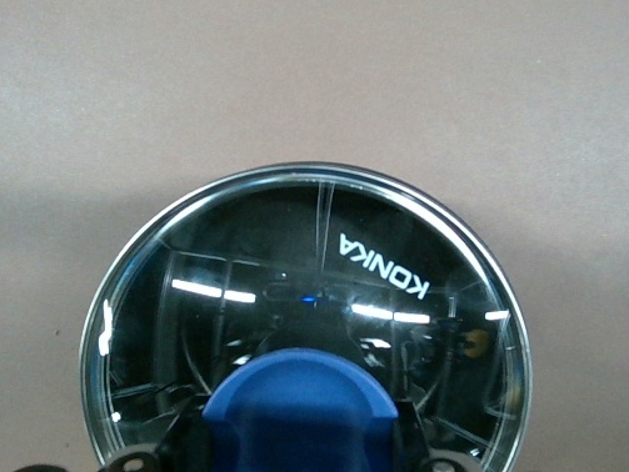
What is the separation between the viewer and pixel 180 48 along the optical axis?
25.7 centimetres

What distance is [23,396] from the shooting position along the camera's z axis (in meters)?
0.278

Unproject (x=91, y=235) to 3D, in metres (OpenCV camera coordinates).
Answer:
(-0.121, 0.000, 0.268)

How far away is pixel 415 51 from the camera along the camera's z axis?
253mm

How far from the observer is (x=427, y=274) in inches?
7.18

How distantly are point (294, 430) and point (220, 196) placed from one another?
8.7 centimetres

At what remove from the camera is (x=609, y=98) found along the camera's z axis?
0.250 m

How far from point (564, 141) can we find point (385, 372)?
161mm

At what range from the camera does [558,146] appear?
0.254 m

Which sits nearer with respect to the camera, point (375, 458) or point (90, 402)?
point (375, 458)

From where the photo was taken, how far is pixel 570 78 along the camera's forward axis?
250mm

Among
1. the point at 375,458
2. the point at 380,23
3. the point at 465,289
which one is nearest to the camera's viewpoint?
the point at 375,458

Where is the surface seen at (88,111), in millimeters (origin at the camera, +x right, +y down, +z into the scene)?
(-119, -65, 262)

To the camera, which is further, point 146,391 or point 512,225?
point 512,225

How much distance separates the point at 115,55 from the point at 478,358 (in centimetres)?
23.1

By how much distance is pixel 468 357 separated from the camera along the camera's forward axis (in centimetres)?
18.2

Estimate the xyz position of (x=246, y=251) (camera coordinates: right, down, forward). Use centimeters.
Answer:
(-2.6, 0.6, 19.0)

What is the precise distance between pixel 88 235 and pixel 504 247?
0.227 meters

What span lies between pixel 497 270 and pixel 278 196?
0.085 metres

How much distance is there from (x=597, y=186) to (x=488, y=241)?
0.065 m

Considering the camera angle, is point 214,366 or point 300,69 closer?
point 214,366

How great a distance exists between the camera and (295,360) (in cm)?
13.5

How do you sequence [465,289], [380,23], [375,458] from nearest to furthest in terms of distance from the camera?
[375,458] < [465,289] < [380,23]
